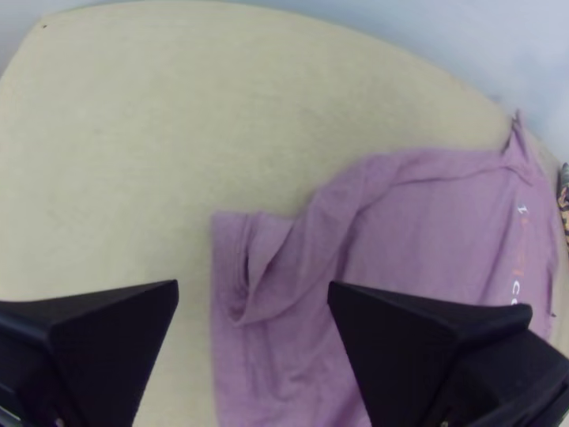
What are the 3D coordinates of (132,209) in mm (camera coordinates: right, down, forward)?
(-105, -3, 168)

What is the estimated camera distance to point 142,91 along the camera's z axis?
0.19 m

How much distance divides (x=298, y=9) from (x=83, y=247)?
0.34 meters

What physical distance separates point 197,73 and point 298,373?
0.832ft

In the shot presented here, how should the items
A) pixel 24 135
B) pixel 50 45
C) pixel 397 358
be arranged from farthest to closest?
pixel 50 45, pixel 24 135, pixel 397 358

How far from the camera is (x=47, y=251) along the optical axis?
0.469 ft

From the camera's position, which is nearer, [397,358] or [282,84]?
[397,358]

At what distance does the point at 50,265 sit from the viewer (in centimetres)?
14.2

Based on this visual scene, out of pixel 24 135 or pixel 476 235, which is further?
pixel 476 235

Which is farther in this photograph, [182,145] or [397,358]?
[182,145]

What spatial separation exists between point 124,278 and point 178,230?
51 millimetres

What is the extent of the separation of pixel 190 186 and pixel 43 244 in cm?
12.6

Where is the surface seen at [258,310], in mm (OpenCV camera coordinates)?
(-16, 65, 174)

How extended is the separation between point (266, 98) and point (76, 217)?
0.18 metres

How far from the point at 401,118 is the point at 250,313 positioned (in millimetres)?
230

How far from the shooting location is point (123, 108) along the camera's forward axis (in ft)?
0.60

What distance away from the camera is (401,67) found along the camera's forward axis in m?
0.28

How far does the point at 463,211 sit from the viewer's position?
0.24 metres

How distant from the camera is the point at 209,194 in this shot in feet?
0.60

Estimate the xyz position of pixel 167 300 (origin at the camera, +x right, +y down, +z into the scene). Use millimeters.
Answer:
(-43, 32, 90)

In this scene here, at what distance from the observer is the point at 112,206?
16.5 centimetres

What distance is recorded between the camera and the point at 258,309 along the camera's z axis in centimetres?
17.4

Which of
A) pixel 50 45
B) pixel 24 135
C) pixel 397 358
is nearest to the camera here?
pixel 397 358
